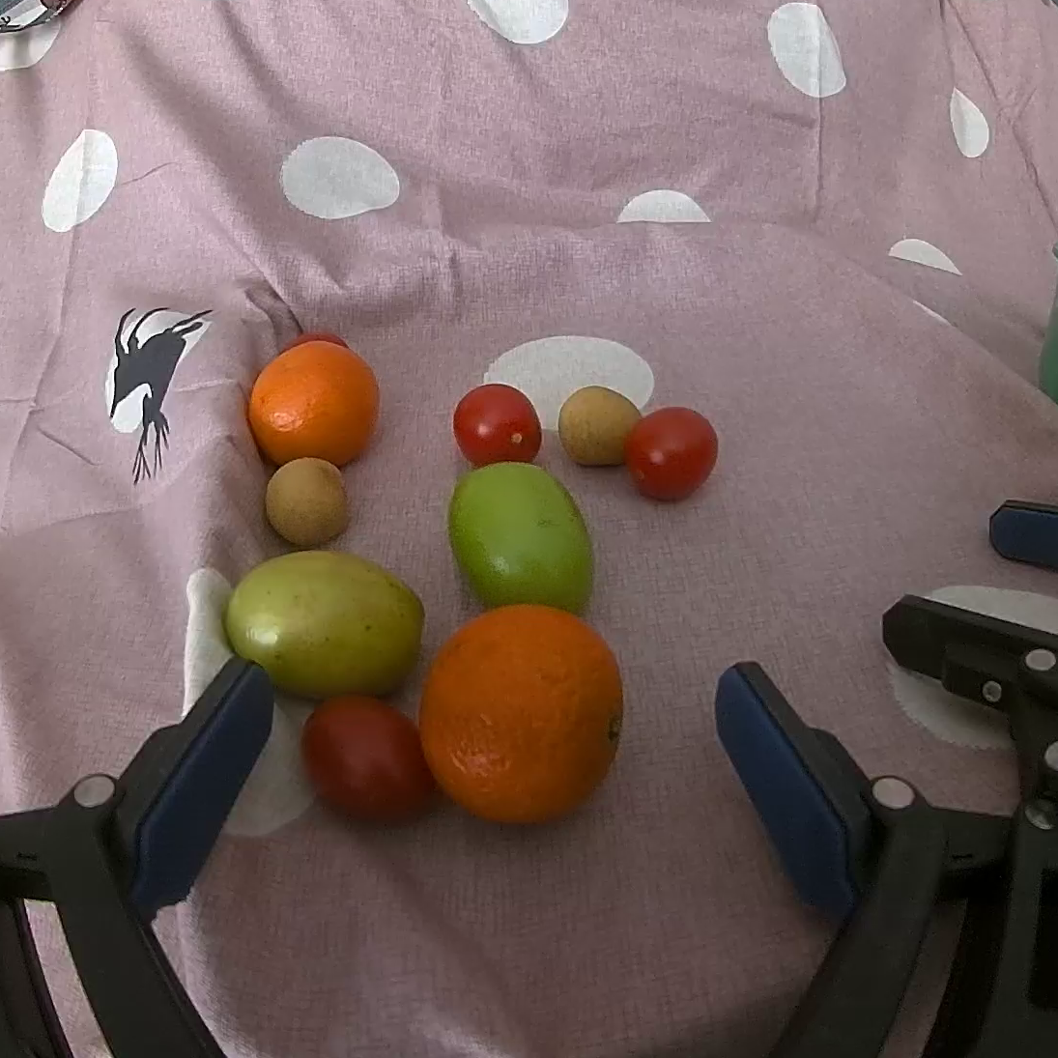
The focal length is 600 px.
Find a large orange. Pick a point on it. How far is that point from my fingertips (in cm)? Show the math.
Where the fingertips would meet: at (501, 662), depth ≈ 13.1 cm
Large orange: at (522, 714), depth ≈ 9.6 cm
Ahead = object depth - fingertip depth = 9.6 - 13.1 = -3.5 cm
Right of the fingertips ≈ 0.4 cm
Down from the fingertips ≈ 0.0 cm
Total distance = sqrt(ahead^2 + right^2 + down^2) = sqrt((-3.5)^2 + 0.4^2 + 0.0^2) = 3.5 cm
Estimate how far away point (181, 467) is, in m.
0.181
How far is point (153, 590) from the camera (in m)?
0.167
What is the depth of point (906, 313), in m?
0.203
